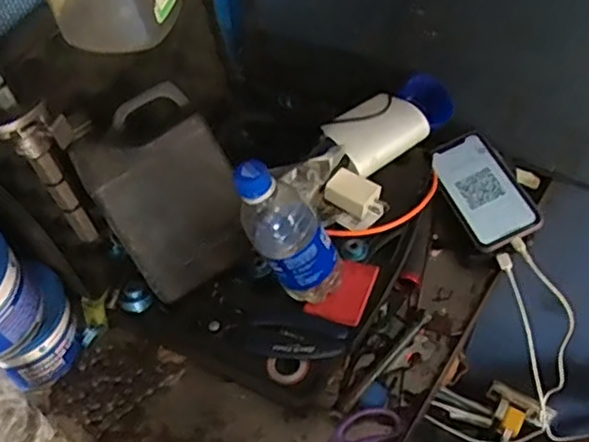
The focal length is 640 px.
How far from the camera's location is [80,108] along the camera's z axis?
666 mm

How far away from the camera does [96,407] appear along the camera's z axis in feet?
2.090

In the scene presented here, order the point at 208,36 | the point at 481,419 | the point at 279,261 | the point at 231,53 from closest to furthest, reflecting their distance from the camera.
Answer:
the point at 279,261, the point at 208,36, the point at 231,53, the point at 481,419

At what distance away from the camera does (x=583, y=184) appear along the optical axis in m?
0.772

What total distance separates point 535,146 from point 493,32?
6.11 inches

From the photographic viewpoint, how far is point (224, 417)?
2.080ft

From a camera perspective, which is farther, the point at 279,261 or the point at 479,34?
the point at 479,34

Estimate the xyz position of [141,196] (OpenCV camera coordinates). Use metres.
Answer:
(-0.146, -0.024, 0.611)

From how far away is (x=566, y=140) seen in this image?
0.754 metres

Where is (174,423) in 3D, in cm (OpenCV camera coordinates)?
(-11.8, 20.0, 63.0)

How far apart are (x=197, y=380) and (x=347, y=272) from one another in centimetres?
19.1

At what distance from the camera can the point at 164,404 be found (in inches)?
25.41

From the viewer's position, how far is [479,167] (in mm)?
760

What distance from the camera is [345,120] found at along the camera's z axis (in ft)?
2.377

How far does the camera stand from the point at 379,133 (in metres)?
0.725

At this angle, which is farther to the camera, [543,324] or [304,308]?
[543,324]

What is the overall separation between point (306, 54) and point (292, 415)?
0.475 meters

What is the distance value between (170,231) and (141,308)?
0.093 m

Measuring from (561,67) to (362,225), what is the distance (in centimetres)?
28.0

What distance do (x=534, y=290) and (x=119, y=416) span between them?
18.03 inches

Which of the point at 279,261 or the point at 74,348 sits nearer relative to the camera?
the point at 279,261

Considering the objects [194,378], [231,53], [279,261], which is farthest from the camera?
[231,53]

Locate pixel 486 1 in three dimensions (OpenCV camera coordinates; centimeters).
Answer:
(20.0, -22.9, 67.7)
